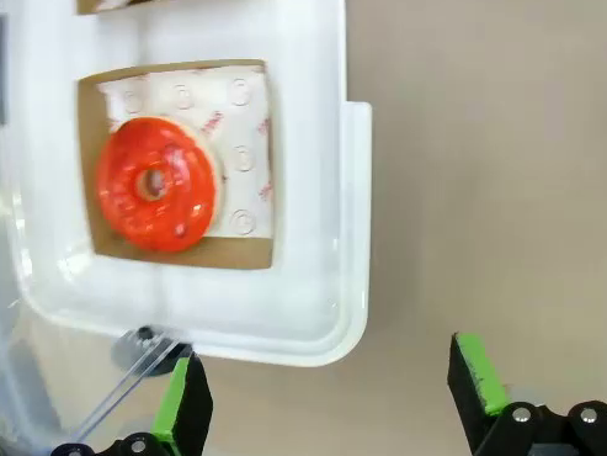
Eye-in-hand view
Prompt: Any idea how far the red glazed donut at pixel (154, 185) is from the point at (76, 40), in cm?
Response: 14.3 cm

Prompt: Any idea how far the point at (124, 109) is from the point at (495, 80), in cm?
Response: 25.7 cm

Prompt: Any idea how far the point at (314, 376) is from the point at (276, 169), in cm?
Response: 16.5 cm

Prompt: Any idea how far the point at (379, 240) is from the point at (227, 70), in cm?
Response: 15.2 cm

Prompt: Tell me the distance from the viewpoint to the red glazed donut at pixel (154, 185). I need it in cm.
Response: 28.3 cm

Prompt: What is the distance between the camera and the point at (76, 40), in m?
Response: 0.296 m

